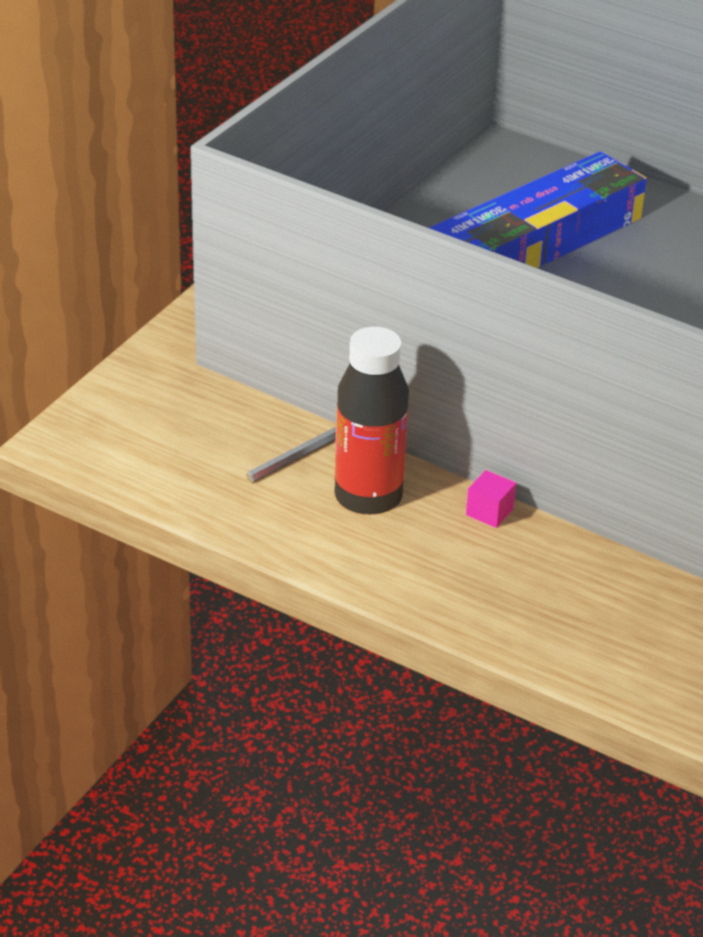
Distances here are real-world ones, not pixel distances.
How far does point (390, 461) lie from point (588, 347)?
0.476ft

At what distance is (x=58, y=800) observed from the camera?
7.395ft

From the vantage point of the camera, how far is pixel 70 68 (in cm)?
177.7

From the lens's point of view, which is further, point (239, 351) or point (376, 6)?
point (376, 6)

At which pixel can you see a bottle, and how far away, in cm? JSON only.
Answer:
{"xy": [372, 425], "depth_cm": 122.3}

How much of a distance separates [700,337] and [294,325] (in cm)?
29.1

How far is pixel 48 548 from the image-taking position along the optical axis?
80.31 inches

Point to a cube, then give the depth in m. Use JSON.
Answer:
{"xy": [491, 499], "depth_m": 1.251}

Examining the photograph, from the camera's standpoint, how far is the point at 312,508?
127.2cm

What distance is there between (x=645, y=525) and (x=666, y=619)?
0.209 feet

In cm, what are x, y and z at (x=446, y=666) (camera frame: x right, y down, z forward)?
(5.5, 11.6, 118.8)

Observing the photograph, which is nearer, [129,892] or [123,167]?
[123,167]

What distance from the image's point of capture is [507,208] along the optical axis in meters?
1.473

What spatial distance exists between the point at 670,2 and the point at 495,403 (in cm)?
41.2

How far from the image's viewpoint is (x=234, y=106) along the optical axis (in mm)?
3509

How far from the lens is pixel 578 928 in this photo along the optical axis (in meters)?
2.183

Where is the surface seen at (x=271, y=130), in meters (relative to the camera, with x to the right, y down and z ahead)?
(-0.053, -0.223, 1.342)

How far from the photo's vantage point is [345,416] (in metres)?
1.229
